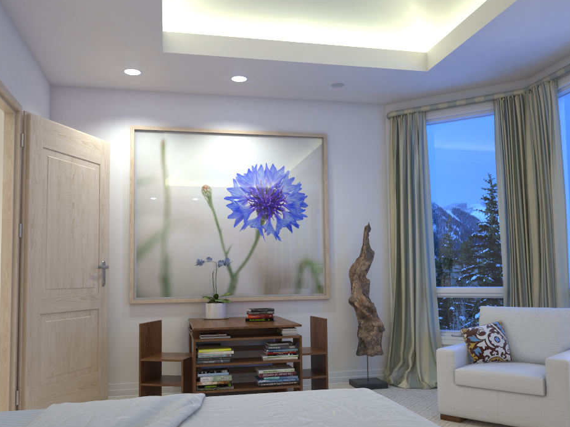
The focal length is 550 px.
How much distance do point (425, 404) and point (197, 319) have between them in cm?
186

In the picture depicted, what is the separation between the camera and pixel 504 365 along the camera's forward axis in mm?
3336

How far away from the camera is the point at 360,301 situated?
453 centimetres

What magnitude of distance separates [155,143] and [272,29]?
1343 mm

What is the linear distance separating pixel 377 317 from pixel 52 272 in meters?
2.55

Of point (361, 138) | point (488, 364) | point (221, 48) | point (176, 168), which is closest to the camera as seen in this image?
point (488, 364)

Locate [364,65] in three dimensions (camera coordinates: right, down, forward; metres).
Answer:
(0.60, -1.12, 4.16)

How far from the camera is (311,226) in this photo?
15.7 feet

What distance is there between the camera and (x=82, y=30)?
138 inches

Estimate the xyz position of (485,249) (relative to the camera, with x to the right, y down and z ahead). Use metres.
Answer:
(1.68, 0.31, 4.56)

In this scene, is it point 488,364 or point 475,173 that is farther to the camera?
point 475,173

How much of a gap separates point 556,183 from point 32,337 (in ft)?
12.4

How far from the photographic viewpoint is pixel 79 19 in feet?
11.0

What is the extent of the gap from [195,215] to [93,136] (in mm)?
1007

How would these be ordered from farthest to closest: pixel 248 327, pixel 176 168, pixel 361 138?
pixel 361 138
pixel 176 168
pixel 248 327

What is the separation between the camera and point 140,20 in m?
3.38

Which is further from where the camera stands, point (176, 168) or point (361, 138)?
point (361, 138)

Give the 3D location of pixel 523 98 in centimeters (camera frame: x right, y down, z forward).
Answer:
(190, -91, 440)

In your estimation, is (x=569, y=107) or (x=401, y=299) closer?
(x=569, y=107)

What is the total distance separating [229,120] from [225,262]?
1.25 metres

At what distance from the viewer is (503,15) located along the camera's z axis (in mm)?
3376

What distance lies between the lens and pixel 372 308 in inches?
178

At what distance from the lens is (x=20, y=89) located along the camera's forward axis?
3549 millimetres
